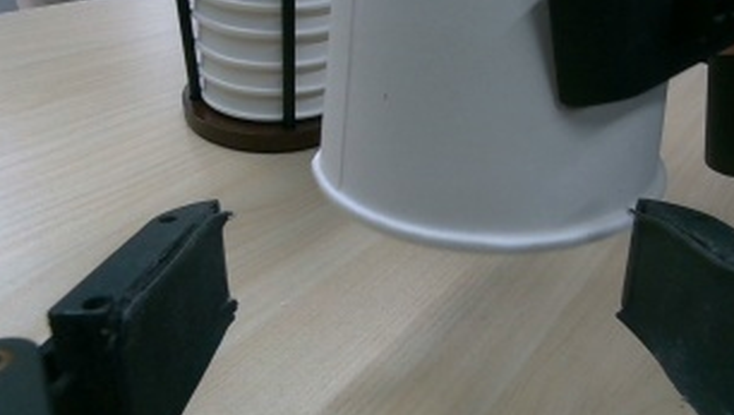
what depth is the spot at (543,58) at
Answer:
0.090 m
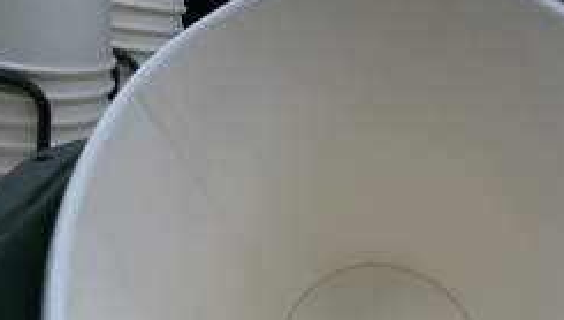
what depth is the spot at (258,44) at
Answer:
0.084 m
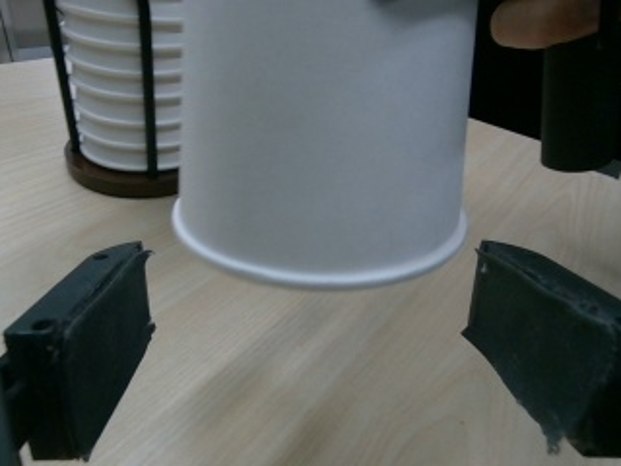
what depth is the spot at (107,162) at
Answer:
0.256 m
